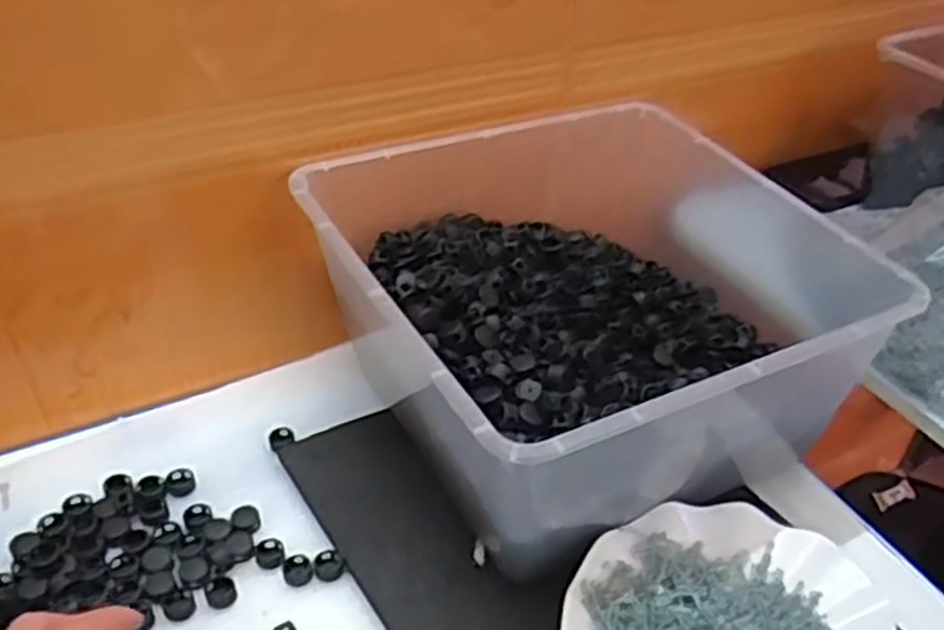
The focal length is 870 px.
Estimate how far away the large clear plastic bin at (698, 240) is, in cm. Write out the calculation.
Edges: (444, 484), (920, 283)
Actual size ≈ 35.6 cm
Size in pixels = sqrt((920 - 444)^2 + (484 - 283)^2) = 517 px
Depth = focal length * actual size / size in pixels = 870 * 35.6 / 517 = 59.9 cm
